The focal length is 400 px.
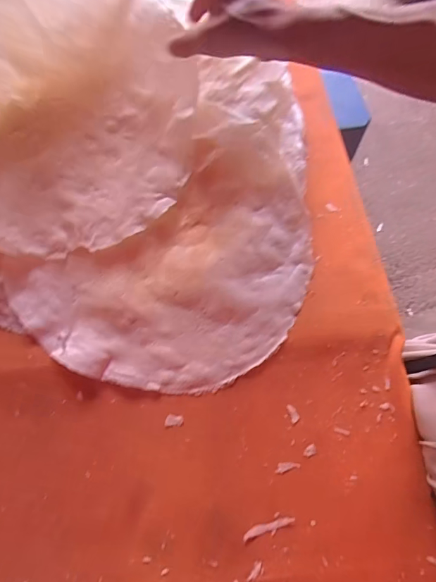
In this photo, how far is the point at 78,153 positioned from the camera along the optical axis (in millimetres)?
474

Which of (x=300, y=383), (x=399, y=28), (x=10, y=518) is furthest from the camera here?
(x=300, y=383)

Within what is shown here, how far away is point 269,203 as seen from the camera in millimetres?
510

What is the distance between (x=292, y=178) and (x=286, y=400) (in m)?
0.27

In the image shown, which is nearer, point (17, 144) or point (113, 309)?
point (113, 309)

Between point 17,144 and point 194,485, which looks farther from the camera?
point 17,144

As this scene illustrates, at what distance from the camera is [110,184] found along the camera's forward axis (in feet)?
1.54

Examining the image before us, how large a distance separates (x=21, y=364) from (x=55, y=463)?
11.2 cm

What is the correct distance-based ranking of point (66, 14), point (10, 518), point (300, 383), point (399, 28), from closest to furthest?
point (10, 518)
point (399, 28)
point (300, 383)
point (66, 14)

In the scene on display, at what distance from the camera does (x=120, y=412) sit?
40.2 centimetres

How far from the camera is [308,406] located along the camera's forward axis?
437 millimetres

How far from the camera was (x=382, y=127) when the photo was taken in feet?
5.79

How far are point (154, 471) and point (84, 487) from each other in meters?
0.07

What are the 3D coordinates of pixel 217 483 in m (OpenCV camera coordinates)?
(-0.001, 0.200, 0.389)

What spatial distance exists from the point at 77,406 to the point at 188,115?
0.36m

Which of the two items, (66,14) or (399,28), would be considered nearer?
(399,28)

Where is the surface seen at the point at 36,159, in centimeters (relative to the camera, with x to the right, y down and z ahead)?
(-21.3, -15.0, 46.6)

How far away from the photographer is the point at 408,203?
1714 mm

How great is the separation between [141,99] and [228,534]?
19.73 inches

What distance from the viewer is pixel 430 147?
182.8 cm

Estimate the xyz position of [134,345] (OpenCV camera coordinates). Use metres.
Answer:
(-0.094, 0.062, 0.429)

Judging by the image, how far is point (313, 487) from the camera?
40.2 centimetres

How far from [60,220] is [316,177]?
0.34 metres
